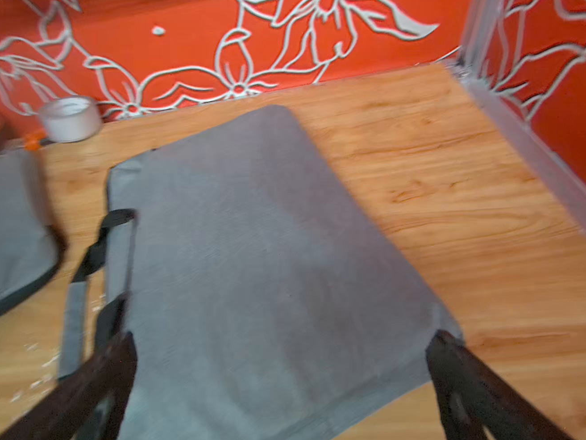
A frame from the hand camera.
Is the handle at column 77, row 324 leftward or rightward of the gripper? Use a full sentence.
Relative to the end effector, the handle at column 77, row 324 falls on the left.
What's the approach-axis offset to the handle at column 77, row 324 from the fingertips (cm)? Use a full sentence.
The approach-axis offset between the TCP and the handle at column 77, row 324 is 17.7 centimeters.
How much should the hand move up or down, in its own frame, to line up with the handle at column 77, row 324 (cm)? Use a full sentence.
For the arm to point straight at the handle at column 77, row 324, its up/down shift in gripper coordinates is 20.4 centimeters down.
